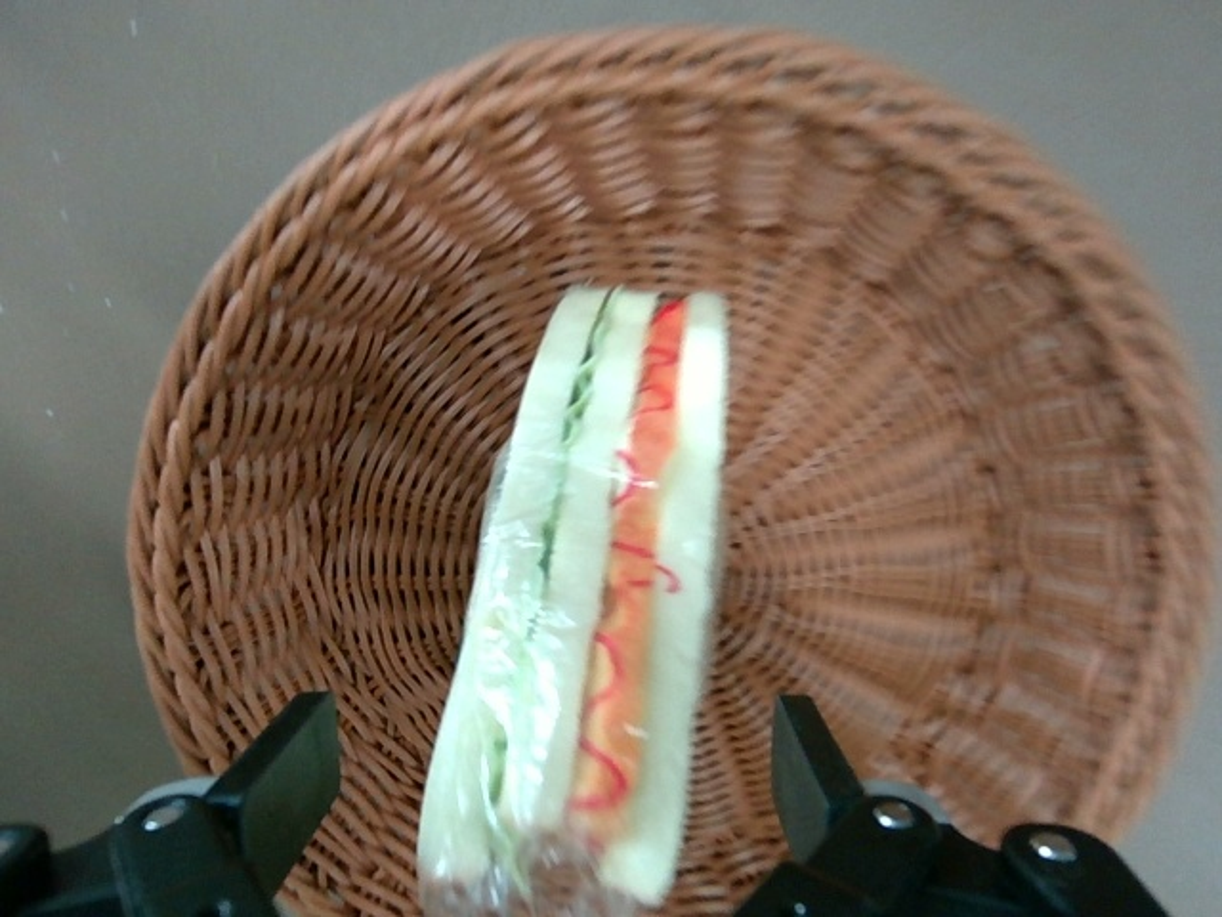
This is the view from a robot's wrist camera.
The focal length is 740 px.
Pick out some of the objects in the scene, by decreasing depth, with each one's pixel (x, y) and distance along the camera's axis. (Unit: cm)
- brown wicker basket: [965, 491]; 23.7 cm
- wrapped sandwich: [566, 736]; 14.0 cm

